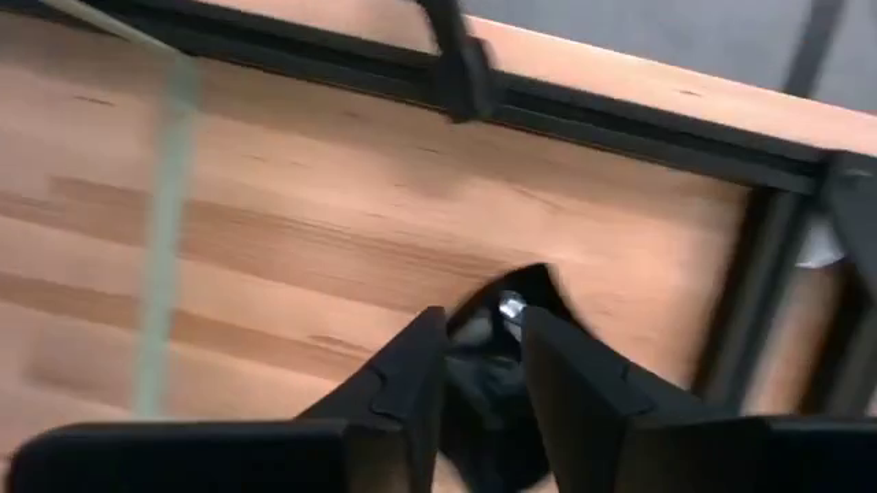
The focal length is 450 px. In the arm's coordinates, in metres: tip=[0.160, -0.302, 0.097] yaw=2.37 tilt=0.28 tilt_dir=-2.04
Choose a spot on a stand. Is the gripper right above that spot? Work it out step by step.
Stand: pixel (510, 308)
Going straight down, the gripper lands at: (488, 265)
Error right in the image ≈ 0.010 m
Error up in the image ≈ -0.021 m
Image right, in the arm's axes = (cos(yaw), sin(yaw)) = (cos(2.37), sin(2.37)) = (-0.717, 0.697)
Image up, in the arm's axes = (-sin(yaw), cos(yaw)) = (-0.697, -0.717)
Move = error right × image right + error up × image up = 0.010 × (-0.717, 0.697) + (-0.021) × (-0.697, -0.717) = (0.007, 0.022) m
Target = tip + move = (0.160, -0.302) + (0.007, 0.022) = (0.167, -0.280) m
Distance to move = √(0.007² + 0.022²) = 0.023 m
Lined up (within 0.02 m)? 0.023 ≥ 0.02, so no
